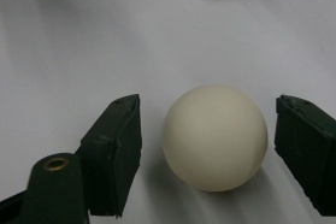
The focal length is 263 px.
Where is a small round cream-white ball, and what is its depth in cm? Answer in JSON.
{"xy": [214, 137], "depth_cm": 8.5}
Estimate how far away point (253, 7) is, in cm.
16.7
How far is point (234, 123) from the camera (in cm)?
8.6
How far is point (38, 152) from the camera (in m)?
0.117
